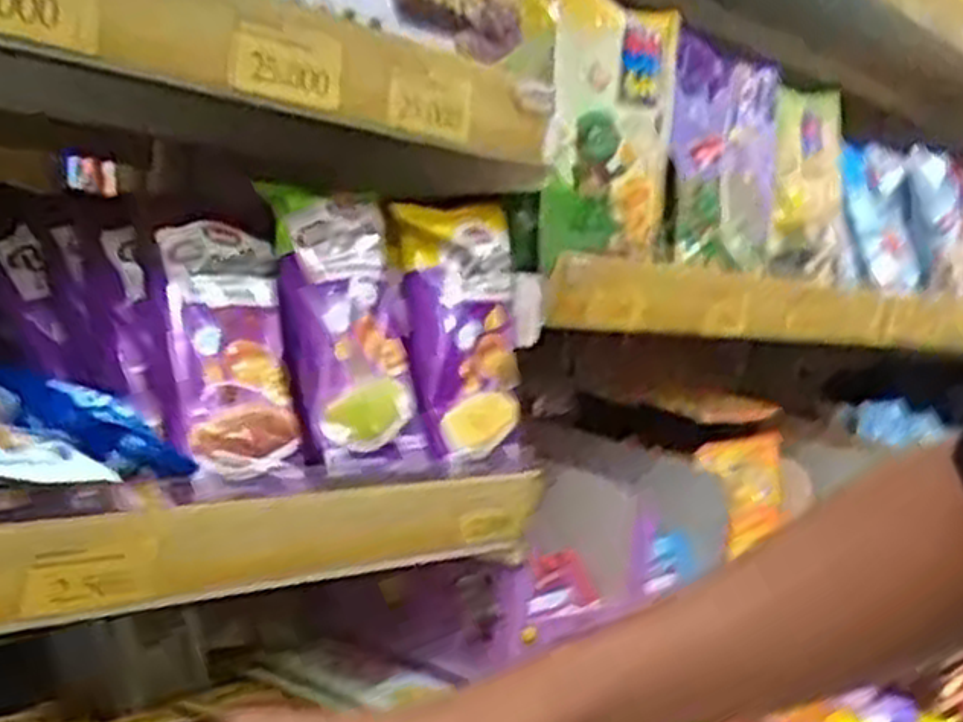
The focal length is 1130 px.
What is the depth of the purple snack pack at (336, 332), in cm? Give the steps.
Edge pixels: (318, 194), (371, 476)
True span ≈ 13.8 cm
Apparent span = √((371 − 318)² + (476 − 194)²) = 287 px
Distance = focal length × true span / apparent span = 1130 × 13.8 / 287 = 54.3 cm
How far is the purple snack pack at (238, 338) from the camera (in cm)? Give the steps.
Edge pixels: (203, 218), (243, 484)
True span ≈ 12.2 cm
Apparent span = √((243 − 203)² + (484 − 218)²) = 269 px
Distance = focal length × true span / apparent span = 1130 × 12.2 / 269 = 51.2 cm
